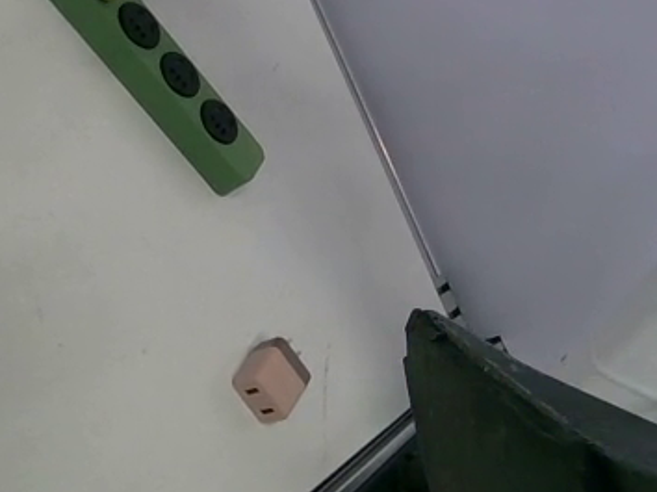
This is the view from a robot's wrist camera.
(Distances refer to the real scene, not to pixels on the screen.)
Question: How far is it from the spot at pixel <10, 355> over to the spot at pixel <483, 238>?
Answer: 579 mm

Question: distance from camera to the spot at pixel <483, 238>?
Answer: 834 mm

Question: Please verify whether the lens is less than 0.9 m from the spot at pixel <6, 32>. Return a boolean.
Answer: true

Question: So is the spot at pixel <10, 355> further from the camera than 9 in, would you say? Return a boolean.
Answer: true

